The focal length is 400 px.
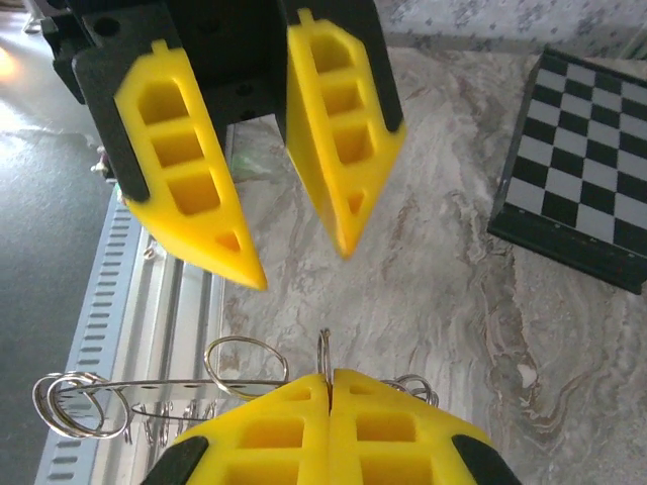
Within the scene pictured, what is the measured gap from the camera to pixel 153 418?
1.073ft

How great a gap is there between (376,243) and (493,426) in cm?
20.9

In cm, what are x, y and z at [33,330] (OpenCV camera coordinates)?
(-26.5, 8.0, 35.5)

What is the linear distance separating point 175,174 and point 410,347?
1.079 ft

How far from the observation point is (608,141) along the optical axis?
0.504 metres

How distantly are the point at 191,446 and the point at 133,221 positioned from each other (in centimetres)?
41.2

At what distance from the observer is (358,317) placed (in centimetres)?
39.1

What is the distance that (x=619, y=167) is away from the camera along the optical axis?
0.481 meters

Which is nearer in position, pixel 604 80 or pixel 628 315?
pixel 628 315

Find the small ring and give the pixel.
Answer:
(325, 352)

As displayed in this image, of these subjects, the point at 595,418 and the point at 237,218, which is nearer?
the point at 237,218

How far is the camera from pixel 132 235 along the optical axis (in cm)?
41.6

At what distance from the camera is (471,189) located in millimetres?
492

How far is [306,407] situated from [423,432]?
0.021m

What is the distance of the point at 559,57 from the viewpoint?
0.596 m

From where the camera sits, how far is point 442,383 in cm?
36.5

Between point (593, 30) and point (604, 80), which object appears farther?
point (593, 30)

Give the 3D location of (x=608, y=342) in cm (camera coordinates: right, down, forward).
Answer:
(29.1, 10.2, 40.2)
